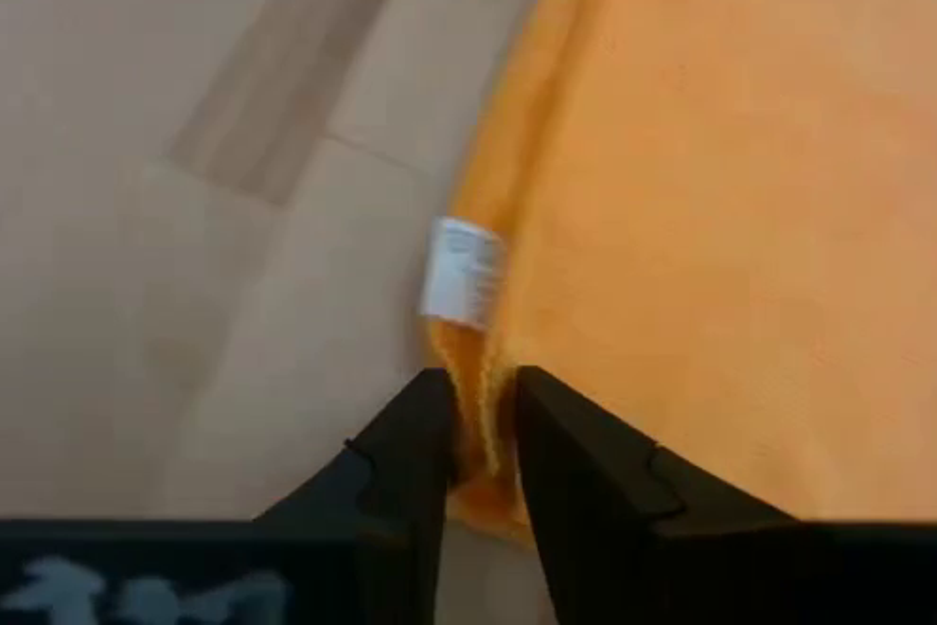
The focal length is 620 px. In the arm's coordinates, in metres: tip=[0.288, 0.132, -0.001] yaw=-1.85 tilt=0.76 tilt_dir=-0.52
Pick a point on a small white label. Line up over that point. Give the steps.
Small white label: at (462, 275)
Going straight down, the gripper lands at: (477, 391)
Error right in the image ≈ -0.001 m
Error up in the image ≈ 0.024 m
Image right, in the arm's axes = (cos(yaw), sin(yaw)) = (cos(-1.85), sin(-1.85)) = (-0.276, -0.961)
Image up, in the arm's axes = (-sin(yaw), cos(yaw)) = (0.961, -0.276)
Move = error right × image right + error up × image up = -0.001 × (-0.276, -0.961) + 0.024 × (0.961, -0.276) = (0.023, -0.006) m
Target = tip + move = (0.288, 0.132) + (0.023, -0.006) = (0.311, 0.126) m
Distance to move = √(0.023² + (-0.006)²) = 0.024 m
Already lined up (within 0.02 m)? 0.024 ≥ 0.02, so no
